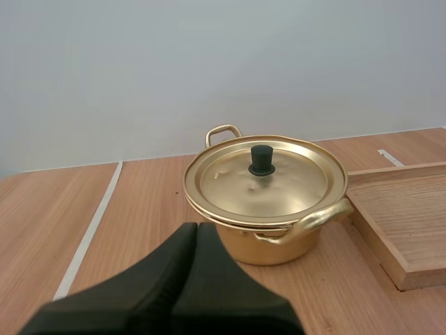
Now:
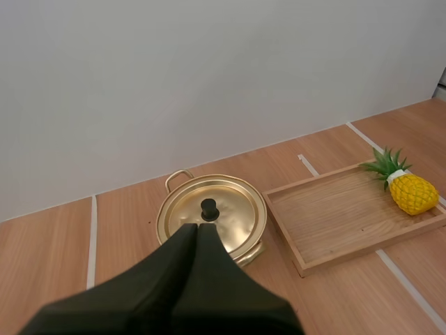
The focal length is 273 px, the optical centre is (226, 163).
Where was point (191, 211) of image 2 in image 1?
[235, 165]
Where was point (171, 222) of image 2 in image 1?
[205, 176]
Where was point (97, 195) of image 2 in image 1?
[124, 162]
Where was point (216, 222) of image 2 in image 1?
[269, 177]
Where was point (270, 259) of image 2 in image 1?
[343, 257]
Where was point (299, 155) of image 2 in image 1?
[379, 150]
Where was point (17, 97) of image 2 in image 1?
[63, 14]
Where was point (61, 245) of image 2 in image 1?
[68, 201]
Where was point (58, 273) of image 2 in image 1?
[52, 228]
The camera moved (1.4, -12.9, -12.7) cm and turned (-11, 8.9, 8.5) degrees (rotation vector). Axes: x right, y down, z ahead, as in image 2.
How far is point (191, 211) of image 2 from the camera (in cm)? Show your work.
Same point in image 1: (235, 165)
Lens distortion: small
With the camera's turn undone = (235, 165) rotated by (11, -8.9, -8.5) degrees = (188, 114)
Shift in y = 114 - 211 = -97 px
Pixels from centre = 114 - 163 = -49 px
Depth = (focal length * move down - pixels from centre * move ahead) / shift = (273 * (-12.9) - (-49) * (-12.7)) / (-97) = (-3521.7 - 622.3) / (-97) = -4144 / (-97) = 42.7 cm
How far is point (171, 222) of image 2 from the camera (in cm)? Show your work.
Same point in image 1: (205, 176)
Lens distortion: small
With the camera's turn undone = (205, 176) rotated by (11, -8.9, -8.5) degrees = (159, 129)
Shift in y = 129 - 222 = -93 px
Pixels from centre = 129 - 163 = -34 px
Depth = (focal length * move down - pixels from centre * move ahead) / shift = (273 * (-12.9) - (-34) * (-12.7)) / (-93) = (-3521.7 - 431.8) / (-93) = -3953.5 / (-93) = 42.5 cm
